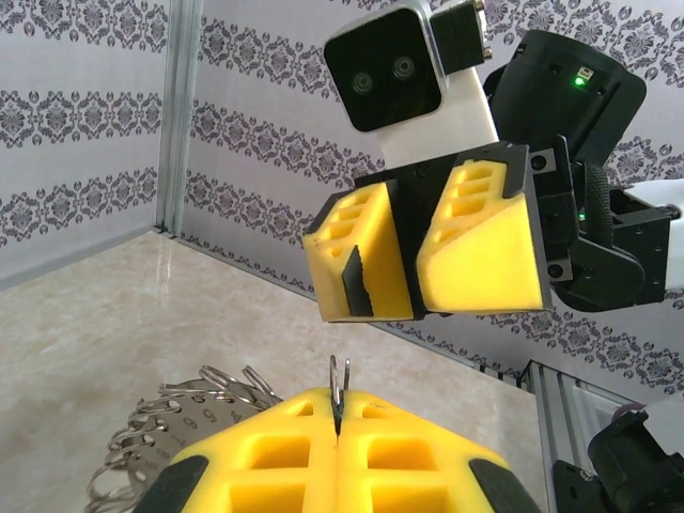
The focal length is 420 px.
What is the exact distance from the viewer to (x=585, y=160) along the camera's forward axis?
231mm

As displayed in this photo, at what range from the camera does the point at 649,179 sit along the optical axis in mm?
559

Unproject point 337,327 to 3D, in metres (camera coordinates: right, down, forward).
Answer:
(0.004, 0.104, 0.652)

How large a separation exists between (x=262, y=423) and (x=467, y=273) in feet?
0.218

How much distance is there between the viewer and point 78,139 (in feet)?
2.028

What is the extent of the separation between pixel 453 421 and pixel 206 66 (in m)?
0.686

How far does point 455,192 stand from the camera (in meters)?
0.136

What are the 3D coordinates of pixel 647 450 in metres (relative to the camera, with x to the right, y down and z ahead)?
(0.268, 0.164, 0.357)

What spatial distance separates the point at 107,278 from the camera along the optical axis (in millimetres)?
619

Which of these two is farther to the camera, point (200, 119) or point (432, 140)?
point (200, 119)

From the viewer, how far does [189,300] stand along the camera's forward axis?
0.620m

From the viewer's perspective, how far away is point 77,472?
1.187 ft

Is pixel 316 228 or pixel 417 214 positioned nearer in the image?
pixel 316 228

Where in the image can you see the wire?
(337, 387)

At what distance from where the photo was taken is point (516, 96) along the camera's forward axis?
224 mm

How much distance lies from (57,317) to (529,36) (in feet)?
1.885

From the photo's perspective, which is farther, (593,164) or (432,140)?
(593,164)

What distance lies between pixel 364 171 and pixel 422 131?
513 mm
